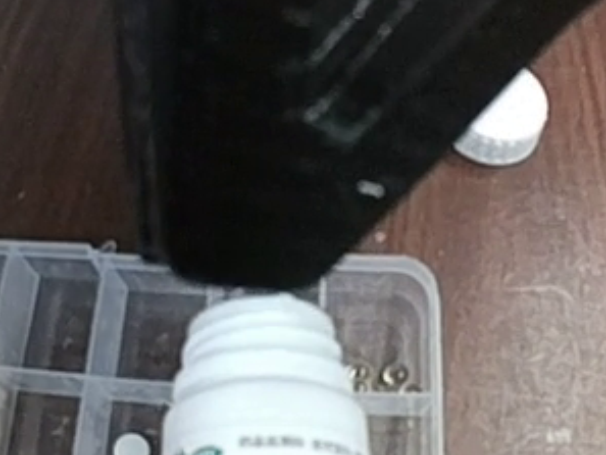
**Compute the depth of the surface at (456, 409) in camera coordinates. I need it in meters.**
0.156

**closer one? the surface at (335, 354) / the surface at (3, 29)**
surface at (335, 354)

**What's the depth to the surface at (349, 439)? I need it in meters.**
0.096

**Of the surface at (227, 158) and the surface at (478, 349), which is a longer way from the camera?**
surface at (478, 349)

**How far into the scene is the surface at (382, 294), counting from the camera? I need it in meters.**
0.168

